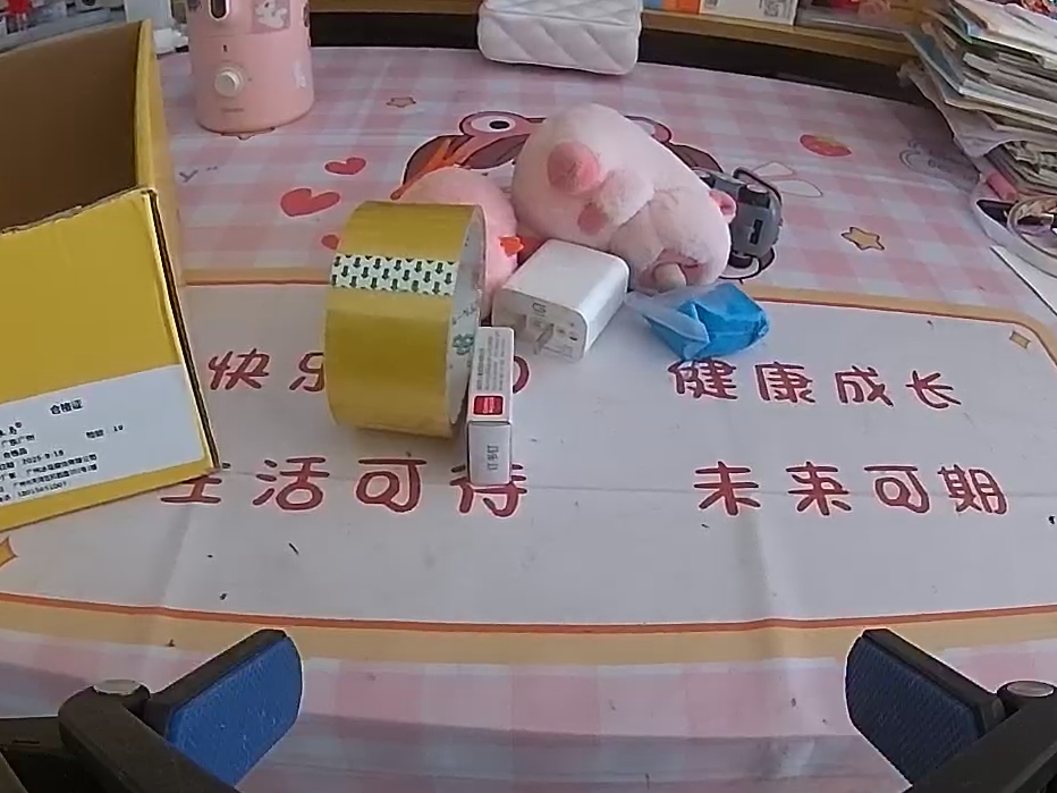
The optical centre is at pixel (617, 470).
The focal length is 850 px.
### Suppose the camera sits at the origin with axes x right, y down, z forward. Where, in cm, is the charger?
(-0.4, -5.6, 34.3)

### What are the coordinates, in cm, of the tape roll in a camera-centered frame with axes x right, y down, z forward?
(-5.3, -3.7, 26.3)

